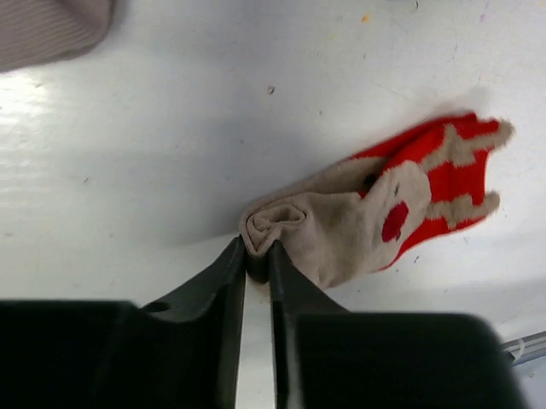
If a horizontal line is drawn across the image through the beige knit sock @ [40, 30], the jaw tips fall below it.
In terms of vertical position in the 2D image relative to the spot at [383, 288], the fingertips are further up.
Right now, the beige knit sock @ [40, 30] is 0.105m from the gripper tips.
